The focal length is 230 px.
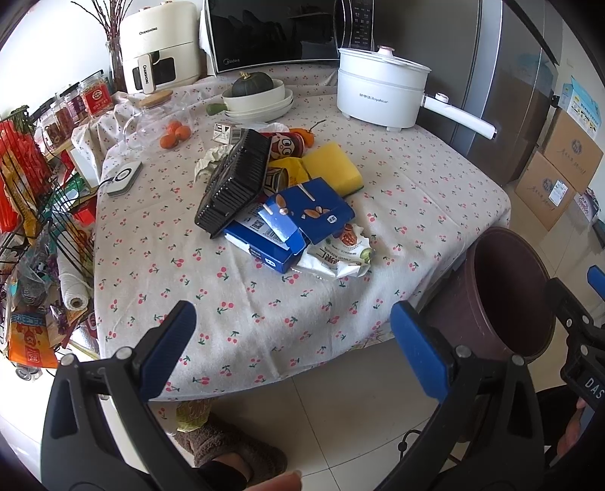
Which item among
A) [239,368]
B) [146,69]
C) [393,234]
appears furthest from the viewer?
[146,69]

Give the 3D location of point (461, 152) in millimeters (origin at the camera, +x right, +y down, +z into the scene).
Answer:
(494, -249, 512)

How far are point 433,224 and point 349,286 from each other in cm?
15.2

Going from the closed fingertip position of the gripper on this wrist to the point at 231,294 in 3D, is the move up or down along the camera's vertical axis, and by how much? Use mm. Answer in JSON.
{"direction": "down", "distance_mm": 25}

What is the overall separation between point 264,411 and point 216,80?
795mm

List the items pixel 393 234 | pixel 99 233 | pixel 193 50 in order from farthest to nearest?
1. pixel 193 50
2. pixel 99 233
3. pixel 393 234

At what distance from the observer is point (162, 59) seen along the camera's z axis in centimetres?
40.2

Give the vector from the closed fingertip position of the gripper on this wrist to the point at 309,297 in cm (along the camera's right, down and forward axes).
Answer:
(1.6, 2.3, 9.0)

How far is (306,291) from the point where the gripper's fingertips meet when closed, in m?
0.10

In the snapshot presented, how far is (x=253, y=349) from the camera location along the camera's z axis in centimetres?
19.9

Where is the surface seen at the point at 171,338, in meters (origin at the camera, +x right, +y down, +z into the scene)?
(-0.050, 0.041, 0.079)

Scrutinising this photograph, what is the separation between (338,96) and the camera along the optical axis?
0.49 metres

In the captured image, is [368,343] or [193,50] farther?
[193,50]

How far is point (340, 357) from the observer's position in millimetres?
456

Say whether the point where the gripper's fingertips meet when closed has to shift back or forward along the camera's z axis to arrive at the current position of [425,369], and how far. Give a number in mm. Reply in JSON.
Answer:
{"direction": "back", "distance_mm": 64}

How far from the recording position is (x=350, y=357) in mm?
456

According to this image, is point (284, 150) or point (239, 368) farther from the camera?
point (284, 150)

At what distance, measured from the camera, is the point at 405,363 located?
0.43 m

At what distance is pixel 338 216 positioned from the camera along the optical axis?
25.9 centimetres

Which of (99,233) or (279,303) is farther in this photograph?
(99,233)

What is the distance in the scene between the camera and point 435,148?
431 mm

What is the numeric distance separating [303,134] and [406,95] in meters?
0.26

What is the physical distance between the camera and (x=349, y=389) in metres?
0.41

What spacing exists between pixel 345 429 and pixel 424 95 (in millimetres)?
767

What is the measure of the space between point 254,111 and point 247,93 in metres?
0.06

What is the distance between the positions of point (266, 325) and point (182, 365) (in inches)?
3.75

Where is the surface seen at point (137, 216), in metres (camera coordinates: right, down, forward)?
(-0.248, -0.035, 0.311)
